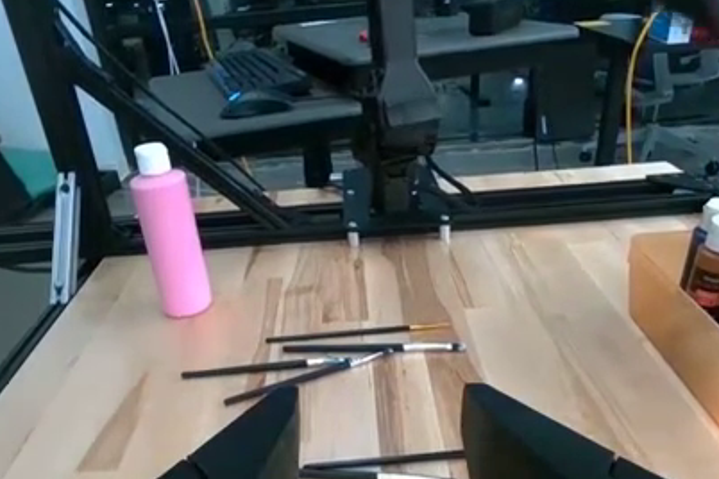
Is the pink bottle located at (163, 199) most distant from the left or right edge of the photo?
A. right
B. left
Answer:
A.
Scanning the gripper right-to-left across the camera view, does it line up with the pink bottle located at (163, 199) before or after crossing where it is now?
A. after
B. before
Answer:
A.
